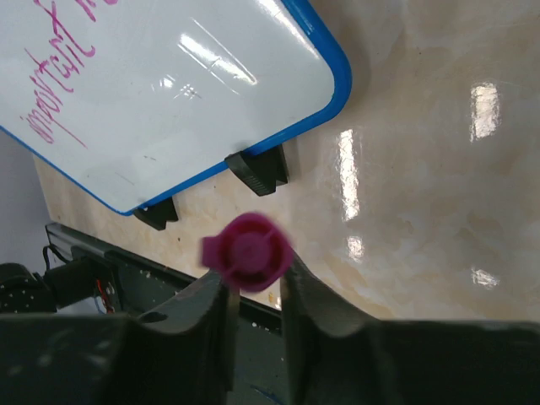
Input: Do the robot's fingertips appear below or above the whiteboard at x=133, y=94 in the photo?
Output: Below.
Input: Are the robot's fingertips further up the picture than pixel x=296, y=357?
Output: Yes.
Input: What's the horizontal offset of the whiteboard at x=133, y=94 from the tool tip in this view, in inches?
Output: 2.8 inches to the left.
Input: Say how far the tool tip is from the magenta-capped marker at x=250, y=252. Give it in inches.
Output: 2.4 inches.
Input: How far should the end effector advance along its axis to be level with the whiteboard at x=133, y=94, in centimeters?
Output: 8.1 centimeters.
